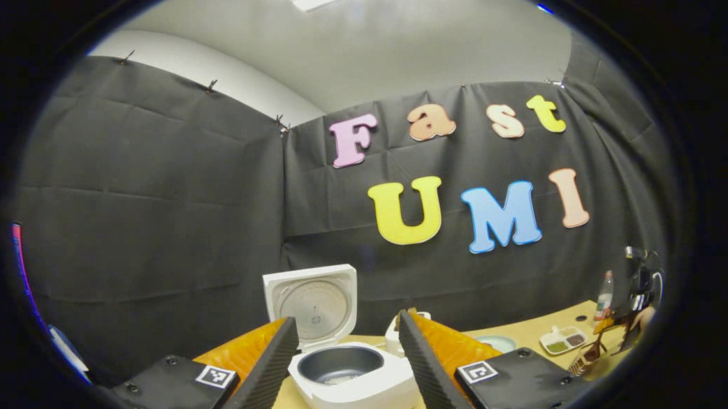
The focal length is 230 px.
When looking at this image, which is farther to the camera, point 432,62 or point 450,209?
point 432,62

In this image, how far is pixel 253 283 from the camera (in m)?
0.934

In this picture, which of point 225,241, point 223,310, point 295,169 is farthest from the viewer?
point 295,169

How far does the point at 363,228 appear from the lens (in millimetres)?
1065

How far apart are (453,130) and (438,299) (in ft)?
3.004

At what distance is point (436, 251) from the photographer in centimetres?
92.5

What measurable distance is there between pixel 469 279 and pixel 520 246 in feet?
0.930

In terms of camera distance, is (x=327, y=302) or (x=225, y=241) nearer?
(x=327, y=302)

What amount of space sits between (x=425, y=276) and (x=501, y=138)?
2.806ft

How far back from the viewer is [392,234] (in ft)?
3.272

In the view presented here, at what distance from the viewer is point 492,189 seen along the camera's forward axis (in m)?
0.896

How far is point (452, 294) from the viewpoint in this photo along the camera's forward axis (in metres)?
0.848

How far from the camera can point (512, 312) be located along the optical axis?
2.339ft

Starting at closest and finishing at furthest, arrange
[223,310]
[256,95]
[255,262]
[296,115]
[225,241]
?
[223,310] < [225,241] < [255,262] < [256,95] < [296,115]

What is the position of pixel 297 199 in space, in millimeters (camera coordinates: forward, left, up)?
(1266, 386, 33)

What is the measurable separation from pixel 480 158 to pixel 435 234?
1.527ft

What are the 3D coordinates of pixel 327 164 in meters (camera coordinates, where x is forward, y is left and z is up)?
(1.253, 0.207, 0.265)

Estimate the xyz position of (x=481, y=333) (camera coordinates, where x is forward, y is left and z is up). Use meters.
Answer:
(0.682, -0.506, -0.584)

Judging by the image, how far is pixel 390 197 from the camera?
1.049 meters

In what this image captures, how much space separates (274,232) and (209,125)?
2.541 ft

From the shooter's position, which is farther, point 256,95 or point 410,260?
point 256,95

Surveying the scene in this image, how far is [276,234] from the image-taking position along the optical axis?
46.50 inches

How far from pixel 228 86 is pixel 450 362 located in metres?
2.410
